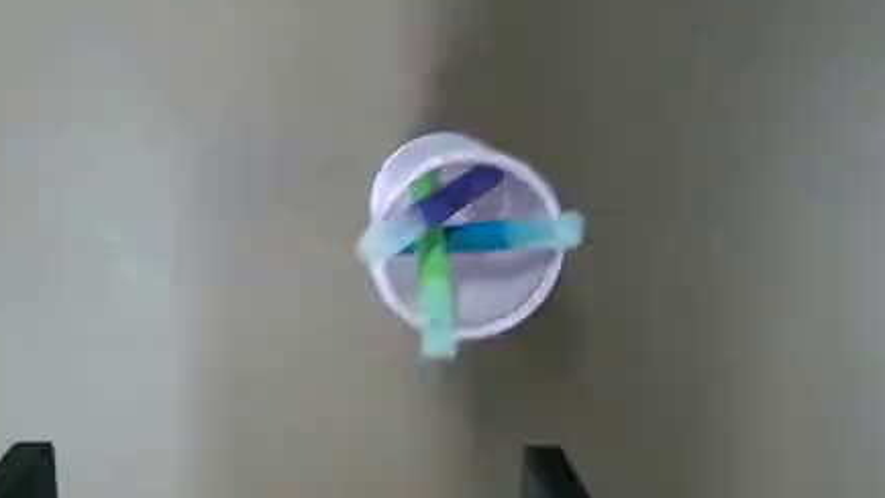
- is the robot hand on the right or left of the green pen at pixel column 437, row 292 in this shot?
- Left
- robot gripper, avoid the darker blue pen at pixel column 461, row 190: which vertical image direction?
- Down
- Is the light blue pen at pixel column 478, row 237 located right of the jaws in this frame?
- Yep
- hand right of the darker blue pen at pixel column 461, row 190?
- Nope
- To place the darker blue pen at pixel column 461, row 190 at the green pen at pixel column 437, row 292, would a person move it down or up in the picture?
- Down
